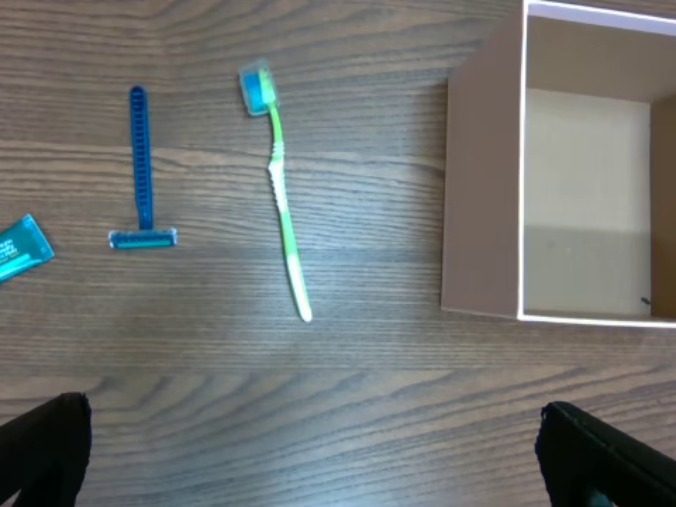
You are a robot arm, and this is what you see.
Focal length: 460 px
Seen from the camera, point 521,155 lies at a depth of 26.3 cm.
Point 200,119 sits 32.7 cm from the camera.
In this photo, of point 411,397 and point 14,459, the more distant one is point 411,397.
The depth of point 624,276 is 38.5 cm.
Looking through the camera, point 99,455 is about 29.8 cm away.
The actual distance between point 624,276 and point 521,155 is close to 19.5 cm.
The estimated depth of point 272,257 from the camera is 33.0 cm.
